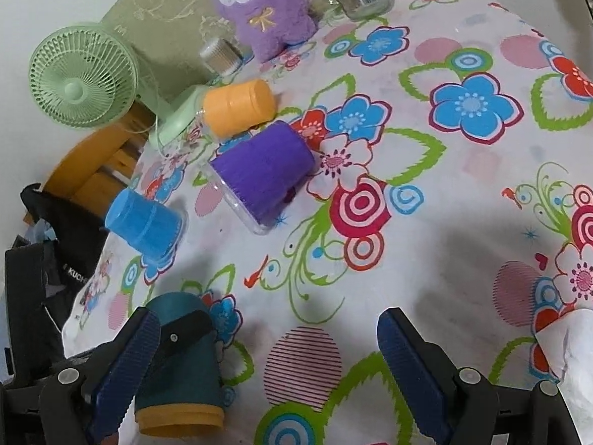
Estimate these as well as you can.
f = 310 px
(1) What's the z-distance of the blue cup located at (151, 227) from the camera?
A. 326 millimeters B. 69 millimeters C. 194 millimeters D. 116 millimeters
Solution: A.
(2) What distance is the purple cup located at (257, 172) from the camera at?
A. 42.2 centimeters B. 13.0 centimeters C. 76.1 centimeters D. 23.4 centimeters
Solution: D.
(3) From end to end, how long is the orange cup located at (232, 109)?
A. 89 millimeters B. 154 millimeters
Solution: A.
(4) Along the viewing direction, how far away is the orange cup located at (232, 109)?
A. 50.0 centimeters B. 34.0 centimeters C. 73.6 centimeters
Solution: B.
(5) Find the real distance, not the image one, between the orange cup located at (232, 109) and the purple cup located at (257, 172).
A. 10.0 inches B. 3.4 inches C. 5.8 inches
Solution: C.
